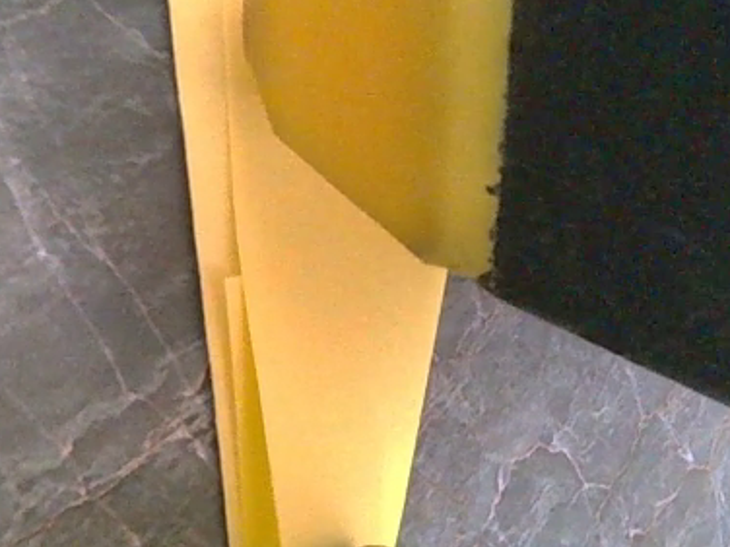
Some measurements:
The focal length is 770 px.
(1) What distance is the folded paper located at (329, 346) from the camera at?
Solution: approx. 10.0 cm
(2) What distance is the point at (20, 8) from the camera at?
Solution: approx. 7.6 cm
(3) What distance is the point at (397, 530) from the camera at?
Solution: approx. 10.5 cm
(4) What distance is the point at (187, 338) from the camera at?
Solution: approx. 8.7 cm
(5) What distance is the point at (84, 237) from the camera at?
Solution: approx. 8.0 cm
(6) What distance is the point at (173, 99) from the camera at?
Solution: approx. 8.8 cm
